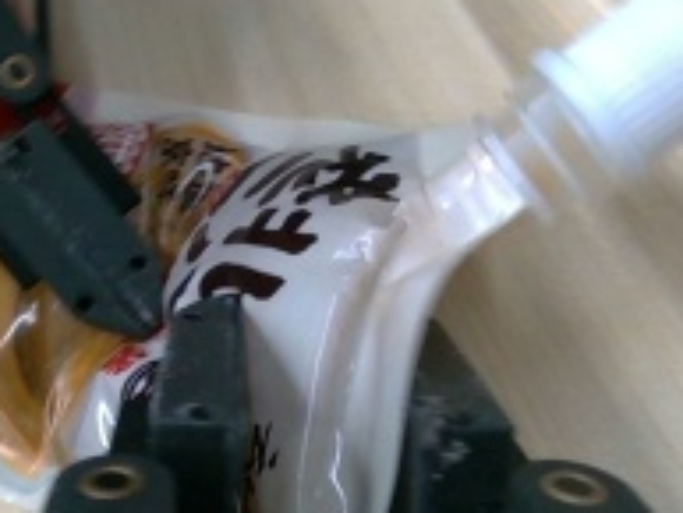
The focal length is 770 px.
- Determine the distance from the spot at pixel <380, 472> to the spot at pixel <37, 217>.
A: 11.1 cm
B: 7.6 cm
- B
- How far is the spot at pixel <309, 118> from me, looking through this camera?
A: 16.0 cm
B: 9.3 cm
- A
- What's the z-distance of the spot at pixel <37, 217> from the camera?
A: 43.1 cm
B: 22.9 cm
C: 12.1 cm
- C
- How far does the camera sit from the spot at pixel <302, 376>?
A: 11.5 cm
B: 7.9 cm
C: 5.4 cm
- B
